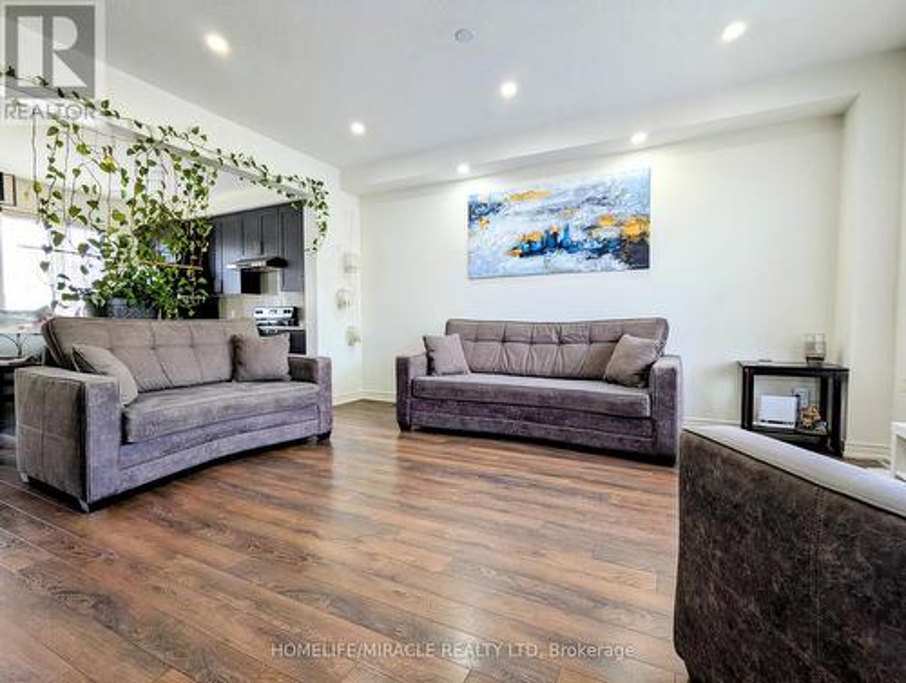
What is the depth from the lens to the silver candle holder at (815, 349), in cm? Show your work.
Opposite edges: (815, 333), (815, 365)
Physical size across the view ≈ 23.5 cm
Apparent size = 365 − 333 = 32 px
Focal length ≈ 410 px
Distance from the camera = focal length × physical size / apparent size = 410 × 23.5 / 32 = 301.1 cm
